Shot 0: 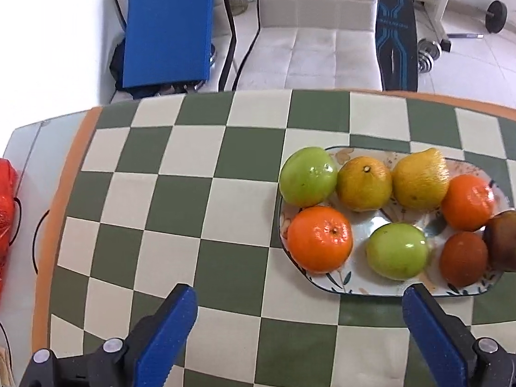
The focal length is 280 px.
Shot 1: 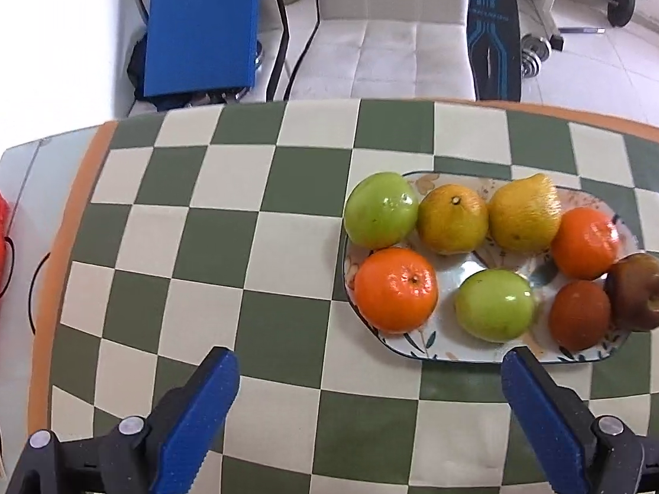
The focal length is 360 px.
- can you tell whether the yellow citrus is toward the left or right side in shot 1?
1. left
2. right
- 2
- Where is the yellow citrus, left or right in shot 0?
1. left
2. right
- 2
